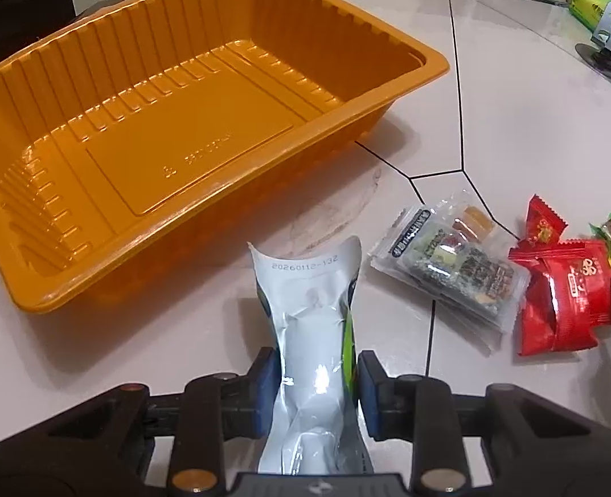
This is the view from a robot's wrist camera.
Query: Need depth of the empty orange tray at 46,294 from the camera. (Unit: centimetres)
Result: 13.6 cm
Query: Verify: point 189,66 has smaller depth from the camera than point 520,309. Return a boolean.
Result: false
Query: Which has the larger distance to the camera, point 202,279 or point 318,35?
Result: point 318,35
